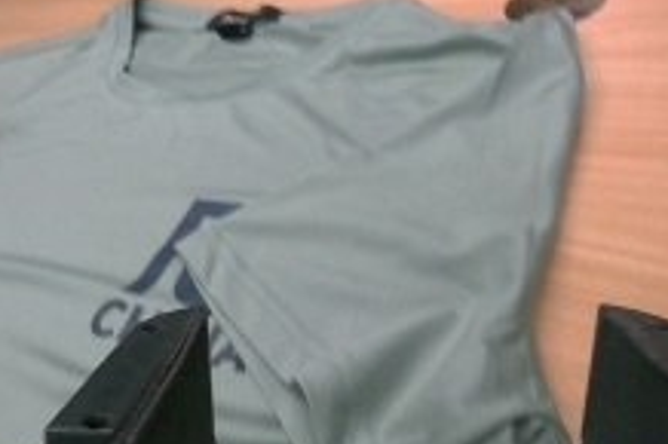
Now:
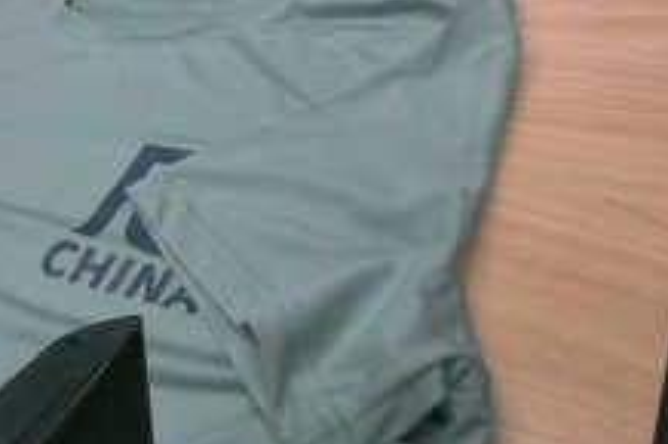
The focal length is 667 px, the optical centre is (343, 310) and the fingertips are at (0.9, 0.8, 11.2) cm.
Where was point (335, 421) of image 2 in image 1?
out of view
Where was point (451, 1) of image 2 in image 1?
[506, 38]
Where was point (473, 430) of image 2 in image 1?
out of view
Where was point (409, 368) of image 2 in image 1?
[475, 429]
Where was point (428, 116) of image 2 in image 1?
[487, 155]
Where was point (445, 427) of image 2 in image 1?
out of view
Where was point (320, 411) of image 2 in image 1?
out of view
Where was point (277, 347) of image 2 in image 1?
[328, 407]
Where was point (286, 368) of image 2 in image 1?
[339, 431]
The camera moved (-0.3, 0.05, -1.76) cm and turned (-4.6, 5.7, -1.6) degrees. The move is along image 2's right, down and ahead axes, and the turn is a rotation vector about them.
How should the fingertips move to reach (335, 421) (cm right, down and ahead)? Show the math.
Match in image 1: out of view, so can't triangulate
Depth by eye ~ 19.1 cm
Right of the camera = (x - centre x) * depth / focal length = (335 - 343) * 19.1 / 667 = -0.2 cm
Down from the camera = (y - centre y) * depth / focal length = (421 - 310) * 19.1 / 667 = 3.2 cm
Offset = (right, down, depth) - fingertips = (-0.2, 3.2, 19.1) - (0.9, 0.8, 11.2) = (-1.1, 2.4, 7.9) cm
Between the fingers? no
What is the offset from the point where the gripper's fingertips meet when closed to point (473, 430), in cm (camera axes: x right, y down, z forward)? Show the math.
Match in image 1: out of view, so can't triangulate
Depth by eye ~ 18.8 cm
Right of the camera = (x - centre x) * depth / focal length = (473 - 343) * 18.8 / 667 = 3.7 cm
Down from the camera = (y - centre y) * depth / focal length = (430 - 310) * 18.8 / 667 = 3.4 cm
Offset = (right, down, depth) - fingertips = (3.7, 3.4, 18.8) - (0.9, 0.8, 11.2) = (2.8, 2.6, 7.6) cm
Between the fingers? no
